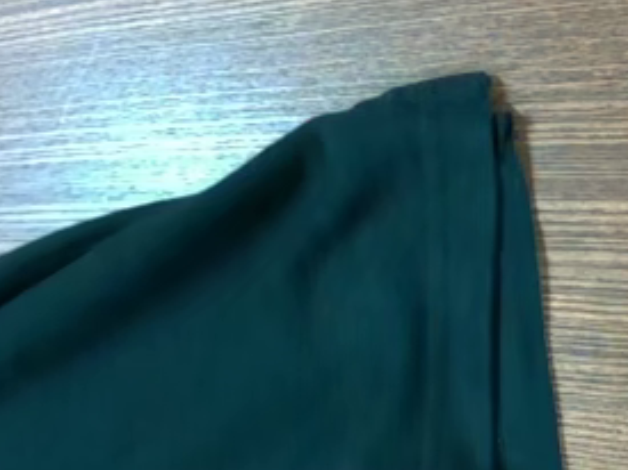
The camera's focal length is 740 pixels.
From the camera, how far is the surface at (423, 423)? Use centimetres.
roughly 19.2 centimetres
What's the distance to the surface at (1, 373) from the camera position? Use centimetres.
roughly 26.8 centimetres
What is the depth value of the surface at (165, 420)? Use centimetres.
roughly 23.6 centimetres
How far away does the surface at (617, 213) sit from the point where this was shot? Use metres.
roughly 0.171 metres
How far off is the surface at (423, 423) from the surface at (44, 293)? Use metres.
roughly 0.133 metres
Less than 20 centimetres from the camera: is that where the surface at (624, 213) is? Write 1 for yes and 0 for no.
1
